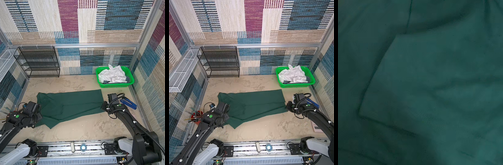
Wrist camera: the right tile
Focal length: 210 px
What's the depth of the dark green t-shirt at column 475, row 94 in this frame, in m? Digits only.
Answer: 0.257
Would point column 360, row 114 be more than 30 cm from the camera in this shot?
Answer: no
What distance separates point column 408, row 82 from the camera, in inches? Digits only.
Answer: 9.2
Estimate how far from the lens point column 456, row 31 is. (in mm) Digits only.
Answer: 256
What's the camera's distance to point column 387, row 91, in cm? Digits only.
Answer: 22.4
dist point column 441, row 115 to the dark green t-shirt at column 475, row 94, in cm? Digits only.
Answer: 4.7
